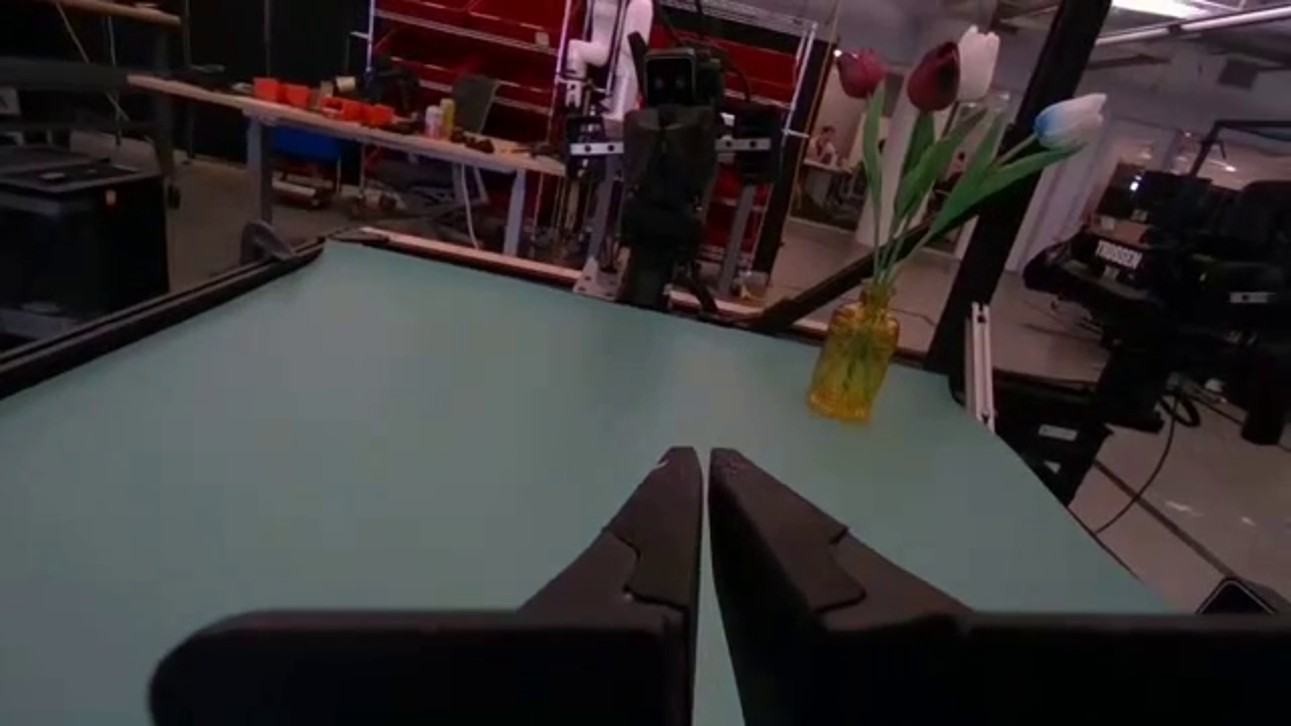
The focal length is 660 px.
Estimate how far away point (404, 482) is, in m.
0.393
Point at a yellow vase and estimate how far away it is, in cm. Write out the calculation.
Position in the image: (858, 349)
Endpoints: (823, 343), (888, 364)
Span in pixels = sqrt((888 - 823)**2 + (364 - 343)**2) = 68 px
True span ~ 6.3 cm
Depth = focal length * true span / span in pixels = 660 * 6.3 / 68 = 61.1 cm
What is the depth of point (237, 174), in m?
4.553
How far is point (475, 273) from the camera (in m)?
0.794
